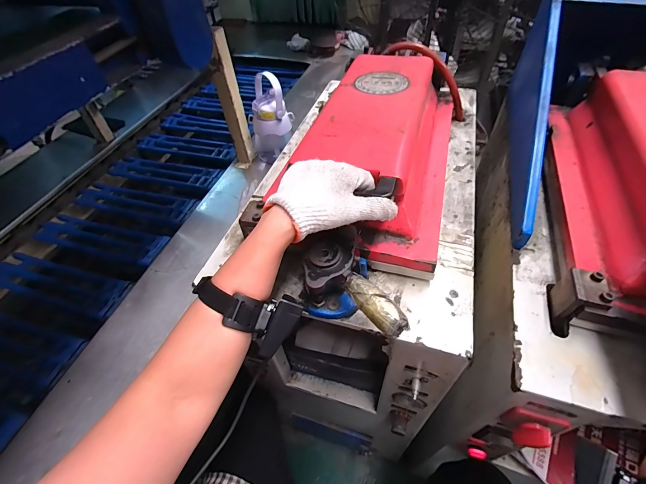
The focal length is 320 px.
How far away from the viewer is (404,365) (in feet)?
1.52

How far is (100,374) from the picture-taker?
1.874 feet

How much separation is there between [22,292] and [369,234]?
997 millimetres

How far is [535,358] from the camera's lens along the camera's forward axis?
381 millimetres

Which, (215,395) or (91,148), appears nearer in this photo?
(215,395)

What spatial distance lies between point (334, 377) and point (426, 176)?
1.553ft

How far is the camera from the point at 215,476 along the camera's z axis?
1.893 feet

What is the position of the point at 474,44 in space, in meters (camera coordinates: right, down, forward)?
(0.794, -1.034, 1.687)

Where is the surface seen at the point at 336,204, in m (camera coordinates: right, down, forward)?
(0.015, -0.042, 0.364)

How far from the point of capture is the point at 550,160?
57.6cm

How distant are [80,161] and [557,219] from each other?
1235 millimetres

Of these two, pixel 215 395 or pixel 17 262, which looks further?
pixel 17 262

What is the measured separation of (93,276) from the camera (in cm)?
103.0

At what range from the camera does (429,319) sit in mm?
422

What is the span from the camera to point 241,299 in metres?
0.34

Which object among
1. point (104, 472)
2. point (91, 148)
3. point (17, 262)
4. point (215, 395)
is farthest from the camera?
point (91, 148)

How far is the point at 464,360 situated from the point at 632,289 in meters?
0.20

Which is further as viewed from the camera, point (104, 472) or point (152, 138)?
point (152, 138)

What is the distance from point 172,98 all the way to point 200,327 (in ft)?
4.12

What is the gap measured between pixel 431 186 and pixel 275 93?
48.3 cm

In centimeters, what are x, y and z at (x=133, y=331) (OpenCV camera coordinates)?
(-35.9, 17.0, 61.1)

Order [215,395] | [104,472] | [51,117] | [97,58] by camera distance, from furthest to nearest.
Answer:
[97,58] → [51,117] → [215,395] → [104,472]

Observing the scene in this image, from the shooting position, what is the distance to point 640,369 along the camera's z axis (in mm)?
365
